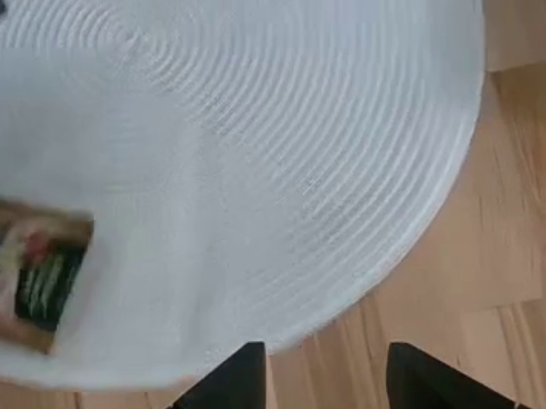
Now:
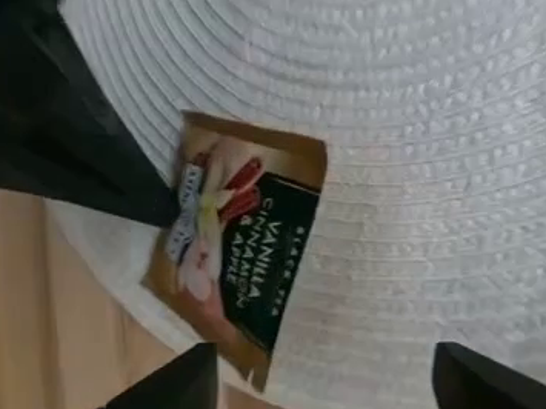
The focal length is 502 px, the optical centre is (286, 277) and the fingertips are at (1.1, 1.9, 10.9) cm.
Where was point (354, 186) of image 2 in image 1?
[105, 242]
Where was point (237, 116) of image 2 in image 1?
[25, 202]
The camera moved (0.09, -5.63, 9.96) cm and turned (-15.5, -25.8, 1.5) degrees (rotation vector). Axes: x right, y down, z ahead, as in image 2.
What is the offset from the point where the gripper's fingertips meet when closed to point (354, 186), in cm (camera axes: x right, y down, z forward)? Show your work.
Match in image 1: (105, 242)
Lens distortion: small
With the camera's turn undone = (105, 242) rotated by (15.5, 25.8, -1.5) degrees = (334, 105)
Disparity in y = 105 − 186 = -81 px
Pixels from centre = 105 − 277 = -172 px
Depth = (focal length × move down − pixels from centre × move ahead) / disparity = (502 × (-5.63) − (-172) × 9.96) / (-81) = (-2826.26 − (-1713.12)) / (-81) = -1113.14 / (-81) = 13.7 cm
Right of the camera = (x − centre x) × depth / focal length = (354 − 286) × 13.7 / 502 = 1.9 cm
Down from the camera = (y − centre y) × depth / focal length = (186 − 277) × 13.7 / 502 = -2.5 cm
Offset = (right, down, depth) − fingertips = (1.9, -2.5, 13.7) − (1.1, 1.9, 10.9) = (0.8, -4.4, 2.8) cm
Between the fingers? no
